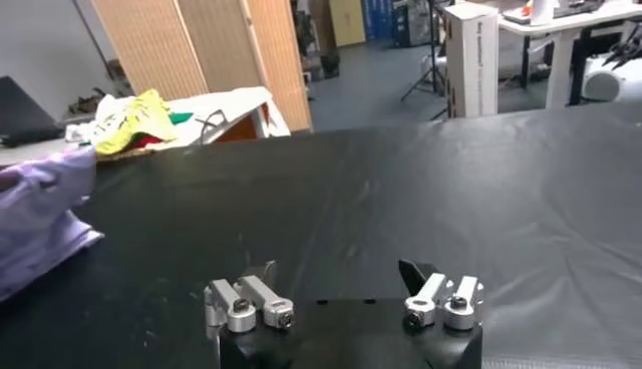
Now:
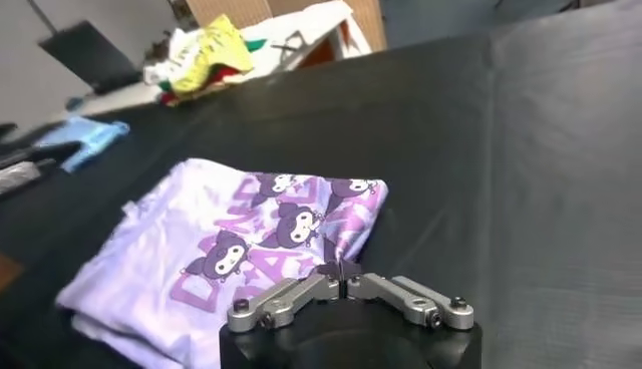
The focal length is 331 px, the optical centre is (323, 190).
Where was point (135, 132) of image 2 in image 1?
hidden
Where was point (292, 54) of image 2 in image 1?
[212, 129]
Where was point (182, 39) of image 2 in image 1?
[110, 106]
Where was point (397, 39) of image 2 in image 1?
[322, 118]
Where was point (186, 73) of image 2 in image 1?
[108, 138]
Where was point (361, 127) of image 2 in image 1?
[247, 194]
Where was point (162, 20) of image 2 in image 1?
[93, 78]
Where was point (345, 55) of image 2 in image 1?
[265, 133]
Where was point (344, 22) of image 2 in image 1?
[265, 105]
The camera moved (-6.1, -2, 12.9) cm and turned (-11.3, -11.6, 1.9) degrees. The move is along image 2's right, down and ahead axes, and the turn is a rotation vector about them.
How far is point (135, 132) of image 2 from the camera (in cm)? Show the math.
In image 1: hidden, so can't triangulate
Estimated depth ~ 76.2 cm
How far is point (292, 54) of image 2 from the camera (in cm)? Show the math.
In image 1: (212, 129)
Lens distortion: small
Corrected for the turn = (212, 129) rotated by (11.3, 11.6, -1.9) degrees = (276, 65)
Disparity in x = 276 - 292 = -16 px
Pixels from centre = 276 - 323 = -47 px
Depth = (focal length * move right - pixels from centre * move ahead) / disparity = (331 * (-6.1) - (-47) * 12.9) / (-16) = (-2019.1 - (-606.3)) / (-16) = -1412.8 / (-16) = 88.3 cm
